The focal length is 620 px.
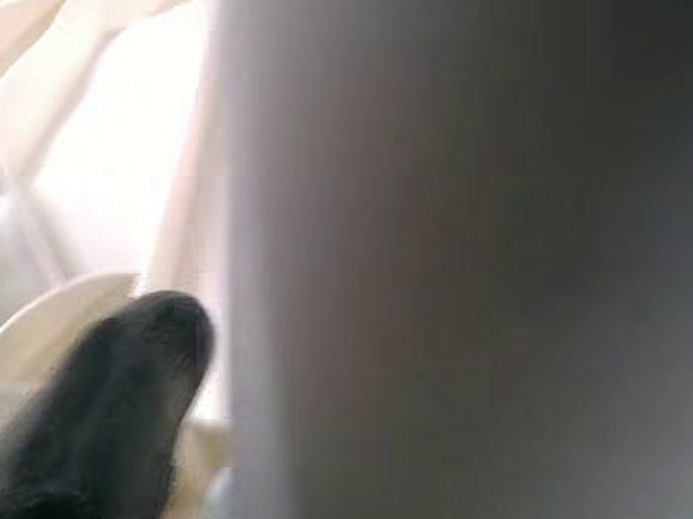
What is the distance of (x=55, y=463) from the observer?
0.196 feet

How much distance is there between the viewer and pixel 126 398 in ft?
0.223

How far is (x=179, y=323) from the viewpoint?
89 millimetres

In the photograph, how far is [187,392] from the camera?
7.7 cm

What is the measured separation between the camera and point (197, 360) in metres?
0.083

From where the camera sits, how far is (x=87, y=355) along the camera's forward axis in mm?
71
